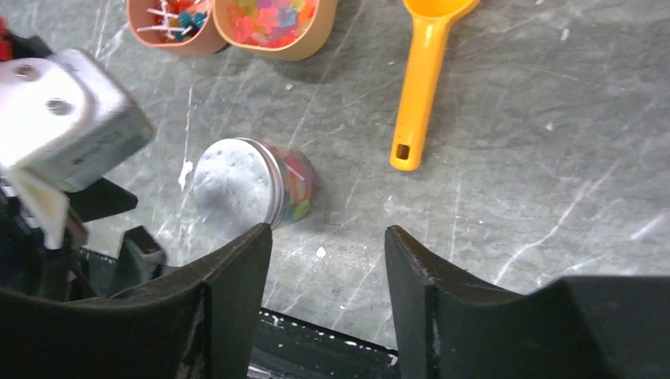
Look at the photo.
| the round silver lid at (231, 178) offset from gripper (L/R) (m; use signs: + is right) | -0.082 |
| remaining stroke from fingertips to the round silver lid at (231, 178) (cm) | 10.0 |
